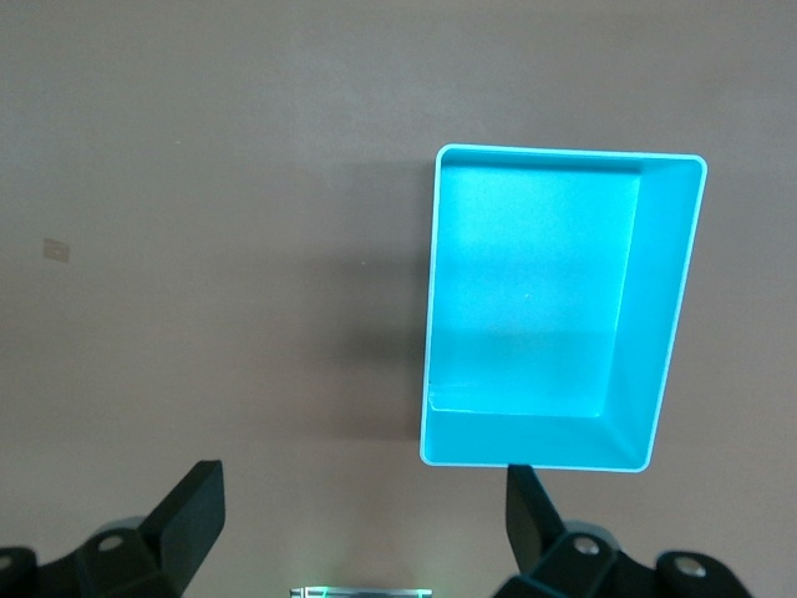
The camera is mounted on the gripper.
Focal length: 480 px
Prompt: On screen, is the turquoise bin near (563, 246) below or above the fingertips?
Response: above

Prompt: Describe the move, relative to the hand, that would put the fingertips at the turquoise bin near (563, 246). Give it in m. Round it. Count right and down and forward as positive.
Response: 0.20, -0.08, 0.39

